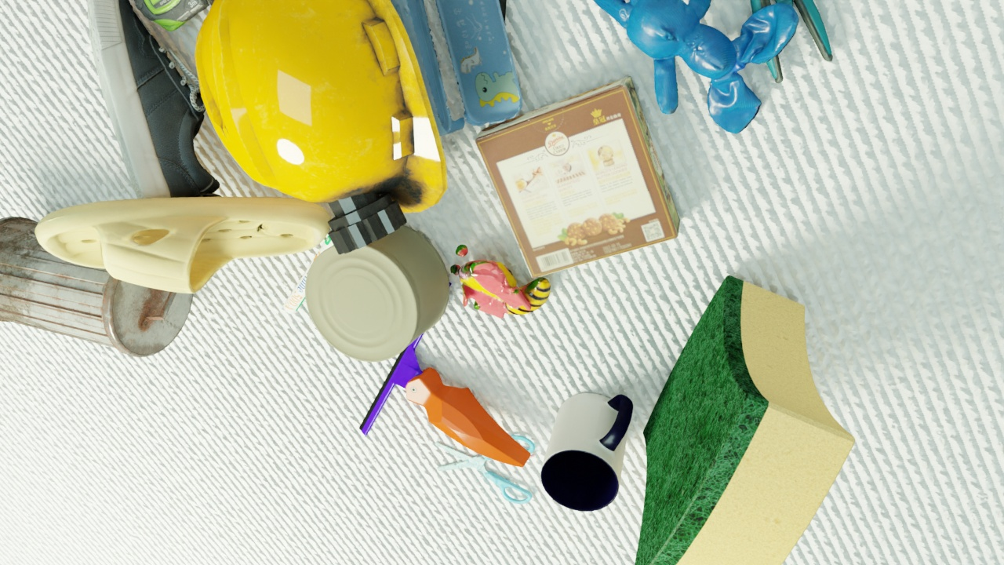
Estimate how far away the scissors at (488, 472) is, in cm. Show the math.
Edges: (435, 444), (534, 444)
Real size parallel to the image plane ≈ 11.8 cm
Apparent size = 534 - 435 = 99 px
Focal length ≈ 720 px
Depth = focal length · real size / apparent size = 720 · 11.8 / 99 = 85.8 cm
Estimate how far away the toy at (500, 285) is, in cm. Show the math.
Edges: (450, 267), (546, 302)
Real size parallel to the image plane ≈ 10.1 cm
Apparent size = √((546 - 450)² + (302 - 267)²) = 102 px
Depth = focal length · real size / apparent size = 720 · 10.1 / 102 = 71.3 cm
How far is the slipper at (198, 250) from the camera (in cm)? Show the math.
Edges: (36, 239), (328, 231)
Real size parallel to the image plane ≈ 28.2 cm
Apparent size = √((328 - 36)² + (239 - 231)²) = 292 px
Depth = focal length · real size / apparent size = 720 · 28.2 / 292 = 69.5 cm
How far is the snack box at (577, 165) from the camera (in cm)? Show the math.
Edges: (501, 205), (655, 153)
Real size parallel to the image plane ≈ 14.7 cm
Apparent size = √((655 - 501)² + (205 - 153)²) = 163 px
Depth = focal length · real size / apparent size = 720 · 14.7 / 163 = 64.9 cm
